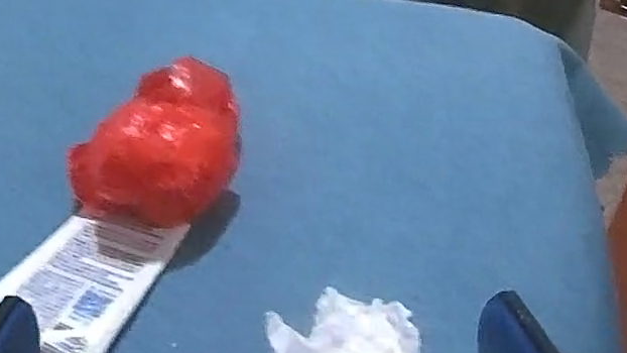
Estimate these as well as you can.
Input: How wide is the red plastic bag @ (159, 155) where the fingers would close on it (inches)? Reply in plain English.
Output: The width of the red plastic bag @ (159, 155) is 2.0 in.
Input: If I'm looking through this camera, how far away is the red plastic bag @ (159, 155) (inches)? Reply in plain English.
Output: The photo places the red plastic bag @ (159, 155) at a depth of 8.5 in.
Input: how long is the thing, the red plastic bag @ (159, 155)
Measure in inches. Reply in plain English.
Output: Judging from the image, the red plastic bag @ (159, 155) is about 3.0 in long.
